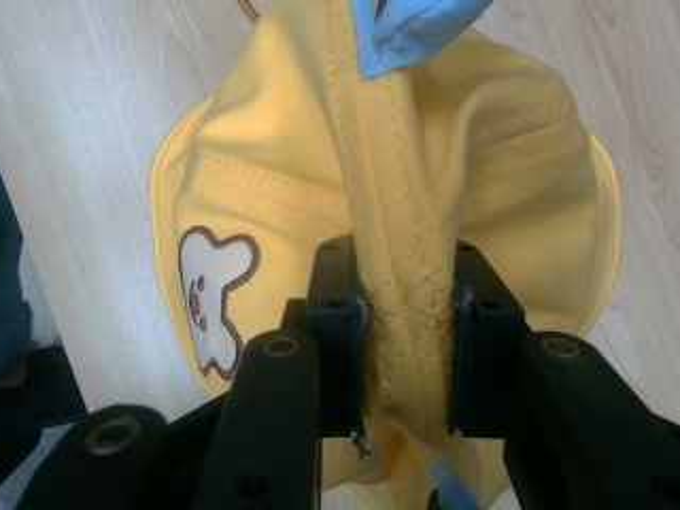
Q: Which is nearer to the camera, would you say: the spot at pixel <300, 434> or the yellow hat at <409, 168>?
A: spot at pixel <300, 434>
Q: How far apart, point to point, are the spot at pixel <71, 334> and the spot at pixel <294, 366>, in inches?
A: 11
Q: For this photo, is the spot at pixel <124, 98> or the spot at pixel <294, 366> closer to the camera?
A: spot at pixel <294, 366>
